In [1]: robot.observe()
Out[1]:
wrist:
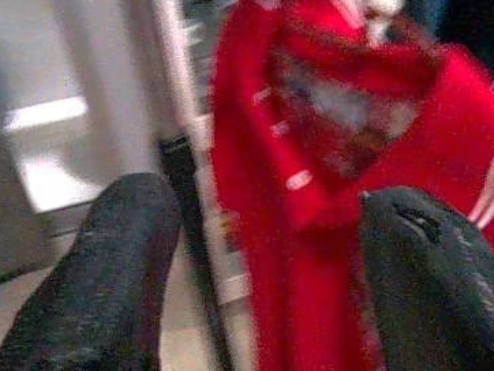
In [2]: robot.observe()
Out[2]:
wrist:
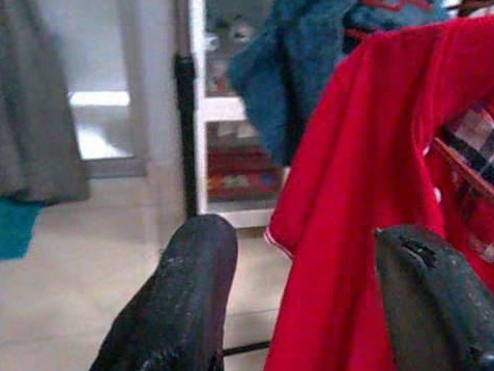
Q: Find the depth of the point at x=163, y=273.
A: about 0.074 m
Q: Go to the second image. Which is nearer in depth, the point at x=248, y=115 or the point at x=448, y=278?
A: the point at x=448, y=278
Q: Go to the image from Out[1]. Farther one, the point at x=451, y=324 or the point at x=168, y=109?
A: the point at x=168, y=109
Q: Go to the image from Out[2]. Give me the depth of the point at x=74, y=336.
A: about 0.942 m
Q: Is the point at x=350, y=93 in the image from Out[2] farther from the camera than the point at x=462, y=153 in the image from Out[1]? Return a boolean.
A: true
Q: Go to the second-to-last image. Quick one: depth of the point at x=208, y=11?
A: about 0.928 m
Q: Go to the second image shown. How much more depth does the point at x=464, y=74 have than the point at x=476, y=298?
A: about 0.190 m
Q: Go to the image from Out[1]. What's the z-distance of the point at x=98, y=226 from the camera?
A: about 0.078 m
